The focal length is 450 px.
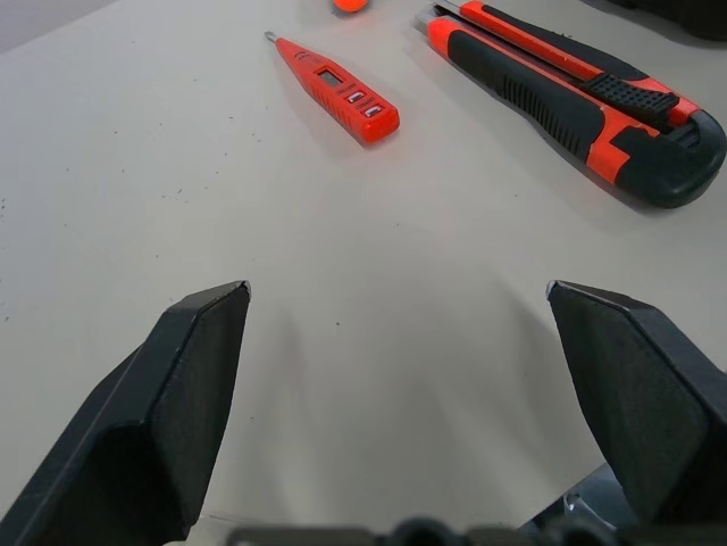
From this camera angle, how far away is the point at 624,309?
7.5 centimetres

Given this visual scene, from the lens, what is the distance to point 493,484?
0.108 m

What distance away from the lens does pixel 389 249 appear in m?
0.148

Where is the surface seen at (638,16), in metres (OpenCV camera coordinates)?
(0.114, -0.108, 0.184)

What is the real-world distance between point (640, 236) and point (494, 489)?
86 mm

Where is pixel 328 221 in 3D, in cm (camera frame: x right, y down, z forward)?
(-1.2, -1.9, 15.9)

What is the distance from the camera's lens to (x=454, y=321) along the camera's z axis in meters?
0.130

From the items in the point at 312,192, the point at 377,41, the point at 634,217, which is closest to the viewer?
the point at 634,217

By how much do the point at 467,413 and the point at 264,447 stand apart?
5.5 centimetres

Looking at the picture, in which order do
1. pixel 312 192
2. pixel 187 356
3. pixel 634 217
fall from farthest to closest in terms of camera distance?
1. pixel 312 192
2. pixel 634 217
3. pixel 187 356

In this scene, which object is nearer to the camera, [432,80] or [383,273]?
[383,273]

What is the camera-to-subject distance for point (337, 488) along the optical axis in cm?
11.3

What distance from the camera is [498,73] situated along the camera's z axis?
6.97 inches

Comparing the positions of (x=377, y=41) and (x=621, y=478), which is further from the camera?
(x=377, y=41)

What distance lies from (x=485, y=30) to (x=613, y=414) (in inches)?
7.16

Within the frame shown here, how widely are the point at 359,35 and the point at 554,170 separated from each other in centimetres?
12.5

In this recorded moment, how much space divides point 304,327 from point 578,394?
7.8cm

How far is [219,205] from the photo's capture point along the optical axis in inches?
6.84

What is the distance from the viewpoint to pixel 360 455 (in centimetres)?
11.6

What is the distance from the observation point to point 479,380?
4.74 inches

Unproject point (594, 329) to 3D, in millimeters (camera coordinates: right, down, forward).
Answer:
(44, 10, 84)

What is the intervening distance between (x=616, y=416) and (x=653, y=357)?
16 mm

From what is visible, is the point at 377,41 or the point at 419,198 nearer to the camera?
the point at 419,198
